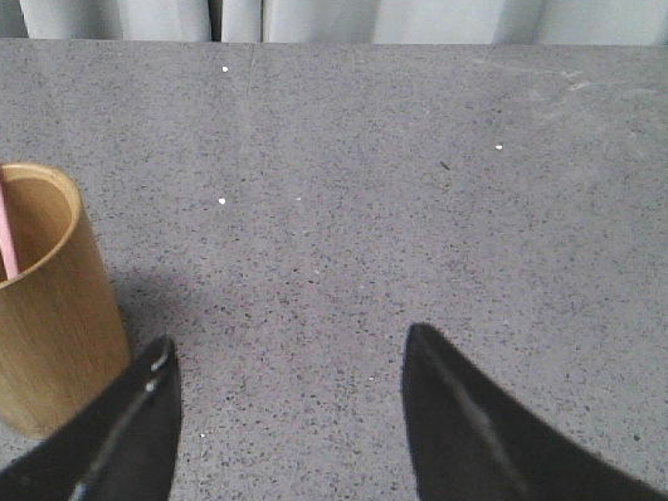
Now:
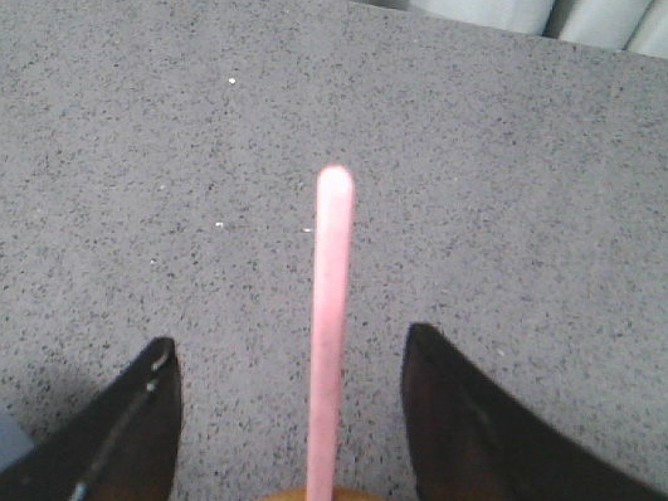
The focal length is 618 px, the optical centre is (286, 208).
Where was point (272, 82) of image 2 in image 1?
[12, 91]
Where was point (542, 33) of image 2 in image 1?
[209, 42]
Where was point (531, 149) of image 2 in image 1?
[200, 99]
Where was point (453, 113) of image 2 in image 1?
[147, 89]
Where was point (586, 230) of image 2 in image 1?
[235, 134]
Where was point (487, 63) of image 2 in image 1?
[170, 60]
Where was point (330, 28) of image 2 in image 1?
[56, 55]
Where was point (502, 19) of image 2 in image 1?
[177, 34]
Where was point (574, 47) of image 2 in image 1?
[227, 44]
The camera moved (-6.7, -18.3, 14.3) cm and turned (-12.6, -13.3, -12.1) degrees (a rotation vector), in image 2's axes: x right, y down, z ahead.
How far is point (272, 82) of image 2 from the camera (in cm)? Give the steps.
Match in image 1: (12, 91)
Lens distortion: small
Without the rotation = (12, 91) rotated by (12.6, 13.3, 12.1) degrees = (200, -86)
Parallax in y = -86 - 82 = -168 px
Pixels from centre = -86 - 208 = -294 px
Depth = (focal length × move down - pixels from centre × move ahead) / parallax = (618 × (-18.3) - (-294) × 14.3) / (-168) = (-11309.4 - (-4204.2)) / (-168) = -7105.2 / (-168) = 42.3 cm
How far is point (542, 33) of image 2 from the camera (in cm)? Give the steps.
Match in image 1: (209, 42)
Lens distortion: small
Without the rotation = (209, 42) rotated by (12.6, 13.3, 12.1) degrees = (408, -115)
Parallax in y = -115 - 33 = -148 px
Pixels from centre = -115 - 208 = -323 px
Depth = (focal length × move down - pixels from centre × move ahead) / parallax = (618 × (-18.3) - (-323) × 14.3) / (-148) = (-11309.4 - (-4618.9)) / (-148) = -6690.5 / (-148) = 45.2 cm
